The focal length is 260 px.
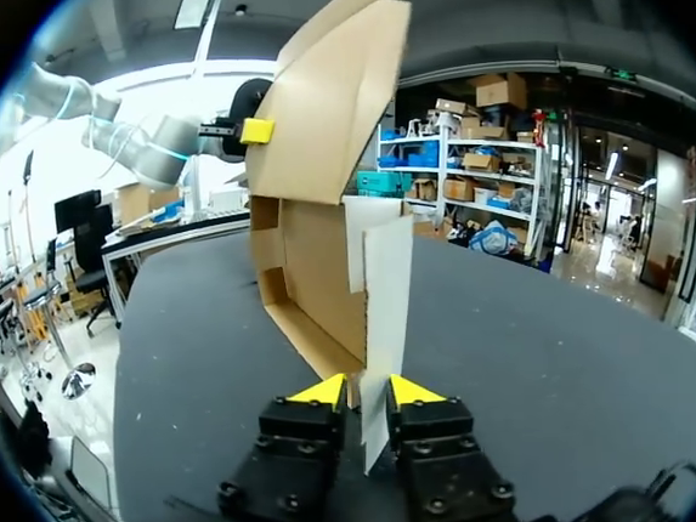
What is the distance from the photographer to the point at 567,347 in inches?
7.71

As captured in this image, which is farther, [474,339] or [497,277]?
[497,277]

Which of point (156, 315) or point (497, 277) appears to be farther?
point (497, 277)

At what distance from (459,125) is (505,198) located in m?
0.995

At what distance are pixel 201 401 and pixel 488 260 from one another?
21.62 inches

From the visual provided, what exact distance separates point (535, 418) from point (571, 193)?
239.3 centimetres

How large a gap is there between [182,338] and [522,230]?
9.018 feet

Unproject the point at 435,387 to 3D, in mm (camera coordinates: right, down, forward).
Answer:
(69, 101, 177)

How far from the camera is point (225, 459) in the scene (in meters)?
0.112

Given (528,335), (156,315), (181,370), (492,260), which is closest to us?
(181,370)

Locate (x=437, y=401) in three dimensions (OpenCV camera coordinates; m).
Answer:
(0.033, 0.051, 0.079)

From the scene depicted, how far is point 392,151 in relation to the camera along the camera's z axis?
351.2 centimetres

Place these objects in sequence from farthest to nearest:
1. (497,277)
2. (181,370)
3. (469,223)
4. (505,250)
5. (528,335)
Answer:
(469,223), (505,250), (497,277), (528,335), (181,370)

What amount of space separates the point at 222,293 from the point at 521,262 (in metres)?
2.543

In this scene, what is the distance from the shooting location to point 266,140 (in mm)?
213

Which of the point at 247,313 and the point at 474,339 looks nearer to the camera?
the point at 474,339

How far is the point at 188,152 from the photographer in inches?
15.57

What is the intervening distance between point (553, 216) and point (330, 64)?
2.550 m

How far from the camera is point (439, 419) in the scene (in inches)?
2.60

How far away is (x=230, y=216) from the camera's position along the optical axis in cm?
130.9

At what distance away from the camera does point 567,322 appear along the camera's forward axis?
9.56 inches

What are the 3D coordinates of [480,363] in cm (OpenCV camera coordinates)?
(12.2, 9.4, 19.9)

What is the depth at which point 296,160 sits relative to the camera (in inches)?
6.11
